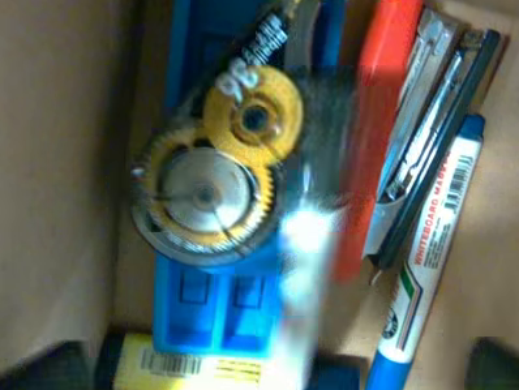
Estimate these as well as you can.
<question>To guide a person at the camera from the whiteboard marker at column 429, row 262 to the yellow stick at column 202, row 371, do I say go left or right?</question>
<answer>left</answer>
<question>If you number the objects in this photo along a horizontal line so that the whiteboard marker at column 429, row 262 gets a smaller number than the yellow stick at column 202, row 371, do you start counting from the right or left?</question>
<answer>right</answer>
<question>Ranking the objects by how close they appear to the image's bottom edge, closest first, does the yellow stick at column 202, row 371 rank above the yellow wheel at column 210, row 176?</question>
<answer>yes</answer>
